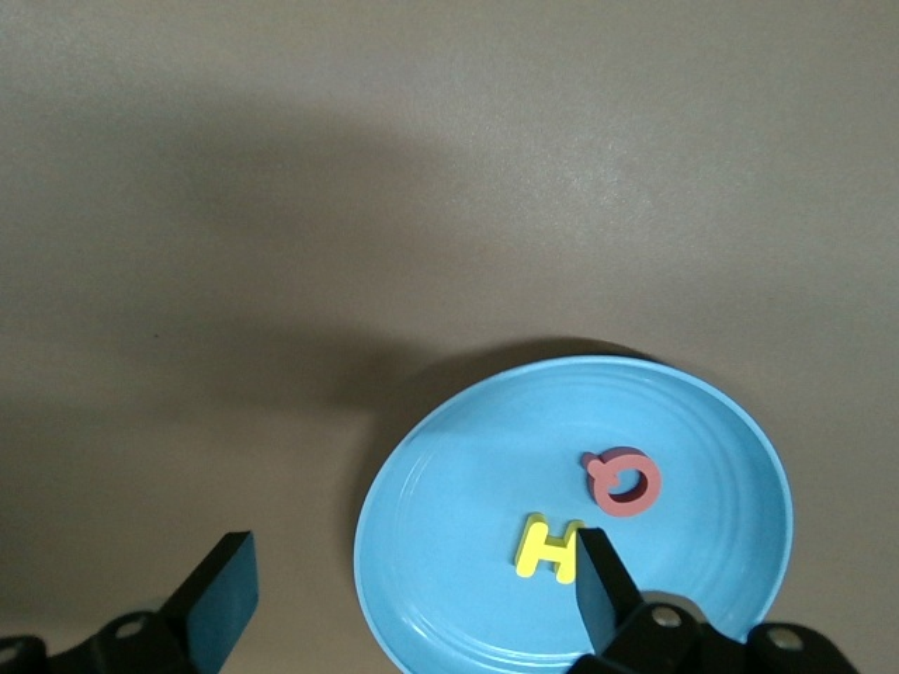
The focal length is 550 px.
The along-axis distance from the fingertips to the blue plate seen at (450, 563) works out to 93 mm.
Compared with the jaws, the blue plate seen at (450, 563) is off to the right.
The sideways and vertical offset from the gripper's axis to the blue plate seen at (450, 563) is 11 mm to the right and 61 mm down.
